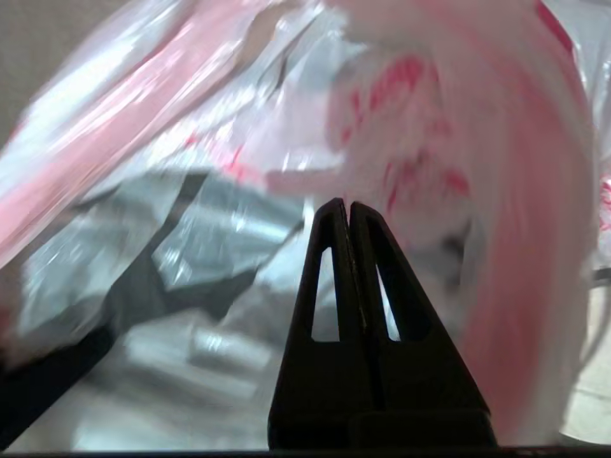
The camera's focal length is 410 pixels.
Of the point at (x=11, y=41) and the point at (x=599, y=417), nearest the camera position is the point at (x=599, y=417).
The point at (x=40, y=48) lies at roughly five hundred forty-three millimetres from the camera.
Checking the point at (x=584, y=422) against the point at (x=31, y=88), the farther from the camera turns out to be the point at (x=31, y=88).
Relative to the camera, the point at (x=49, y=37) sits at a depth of five hundred thirty-three millimetres.
